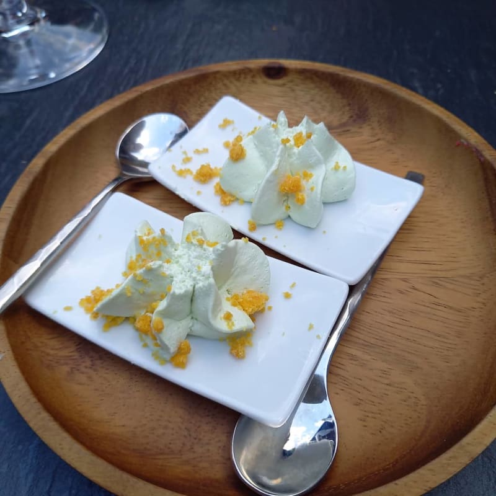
The length of the white rectangular plate at x=209, y=359 is what, in mm?
Answer:
120 mm
What distance is the white mousse dessert at x=188, y=288 from the camera at, in mm?
Answer:
300 mm
Planning a pinch grasp on the white mousse dessert at x=188, y=288: how wide is it, in mm?
Answer:
79 mm
How far should the jaws open to grab the white rectangular plate at x=209, y=359, in mm?
Answer:
66 mm
Length of the orange crumb sprinkle at x=248, y=301 (longest side), in mm?
Answer:
18 mm
